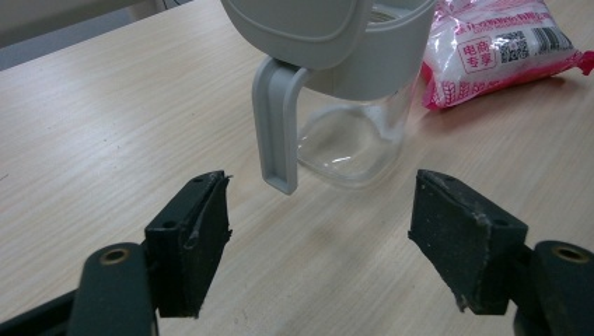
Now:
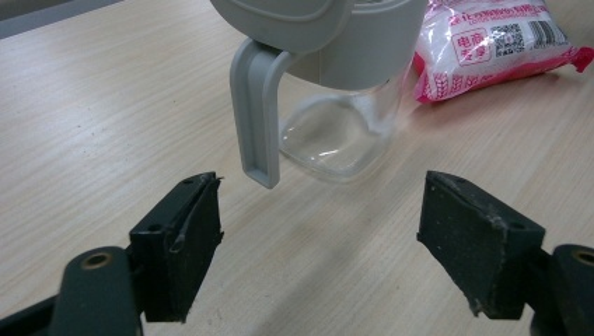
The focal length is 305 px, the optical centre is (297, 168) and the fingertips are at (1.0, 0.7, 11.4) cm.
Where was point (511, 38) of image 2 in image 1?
[515, 45]
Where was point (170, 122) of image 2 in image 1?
[190, 134]
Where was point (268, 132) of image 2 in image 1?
[288, 142]
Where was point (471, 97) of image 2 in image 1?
[479, 102]
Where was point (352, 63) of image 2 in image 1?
[365, 77]
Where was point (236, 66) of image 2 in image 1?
[257, 82]
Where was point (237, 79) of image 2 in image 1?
[258, 94]
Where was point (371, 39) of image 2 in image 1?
[382, 54]
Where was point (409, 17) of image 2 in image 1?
[417, 32]
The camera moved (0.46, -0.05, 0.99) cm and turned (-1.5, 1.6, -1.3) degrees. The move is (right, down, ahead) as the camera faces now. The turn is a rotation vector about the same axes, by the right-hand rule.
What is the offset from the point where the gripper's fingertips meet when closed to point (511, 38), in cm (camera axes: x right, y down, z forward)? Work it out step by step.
Match in image 1: (515, 45)
Lens distortion: small
With the camera's turn undone = (515, 45) rotated by (1.5, -1.6, 1.3) degrees = (507, 43)
Shift in y = 43 - 38 = 5 px, too small to triangulate
Depth by eye ~ 21.9 cm
Right of the camera ~ 15.6 cm
Down from the camera ~ -9.4 cm
From the fingertips = (right, down, depth) - fingertips = (15.6, -9.4, 21.9) - (1.0, 0.7, 11.4) = (14.6, -10.1, 10.5) cm
If I closed now, would that point be between the fingertips? no
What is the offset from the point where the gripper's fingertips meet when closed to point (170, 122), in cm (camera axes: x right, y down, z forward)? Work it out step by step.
Match in image 1: (190, 134)
Lens distortion: small
With the camera's turn undone = (190, 134) rotated by (1.5, -1.6, 1.3) degrees = (181, 123)
Shift in x = 181 - 170 = 11 px
Pixels from centre = 181 - 297 = -116 px
Depth = (focal length * move right - pixels from centre * move ahead) / shift = (305 * 0.46 - (-116) * 0.99) / 11 = (140.3 - (-114.84)) / 11 = 255.14 / 11 = 23.2 cm
Right of the camera = (x - centre x) * depth / focal length = (170 - 297) * 23.2 / 305 = -9.7 cm
Down from the camera = (y - centre y) * depth / focal length = (122 - 168) * 23.2 / 305 = -3.5 cm
From the fingertips = (right, down, depth) - fingertips = (-9.7, -3.5, 23.2) - (1.0, 0.7, 11.4) = (-10.7, -4.2, 11.8) cm
If I closed now, would that point be between the fingertips? no
